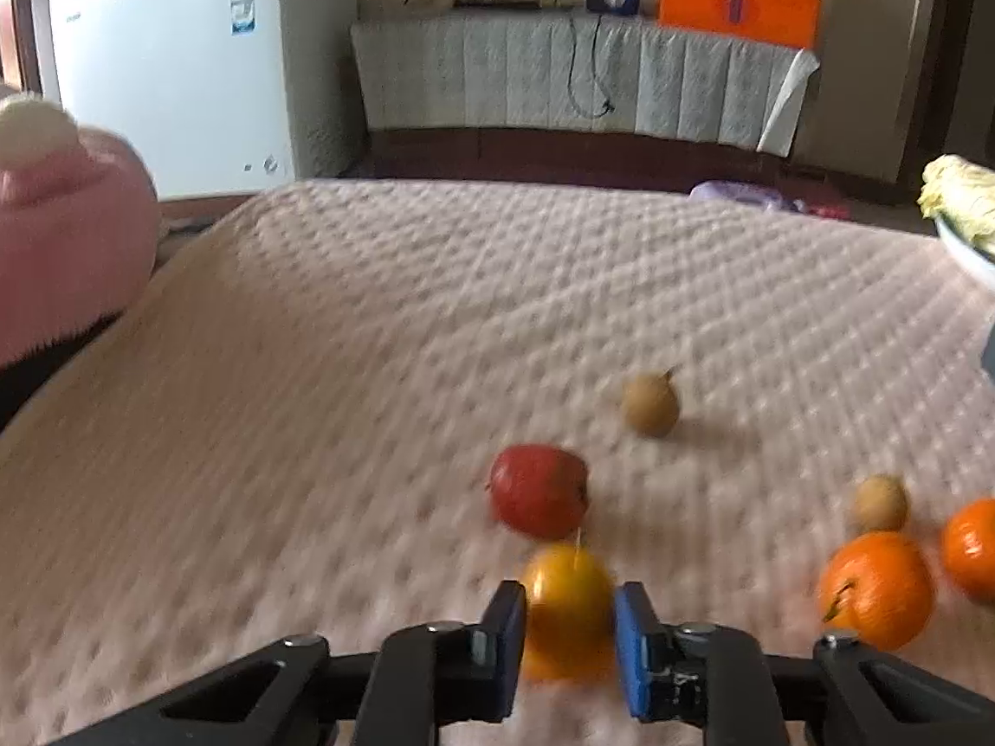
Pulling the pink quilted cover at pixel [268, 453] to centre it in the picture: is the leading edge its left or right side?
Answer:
right
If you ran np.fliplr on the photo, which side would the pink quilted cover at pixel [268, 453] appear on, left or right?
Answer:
right
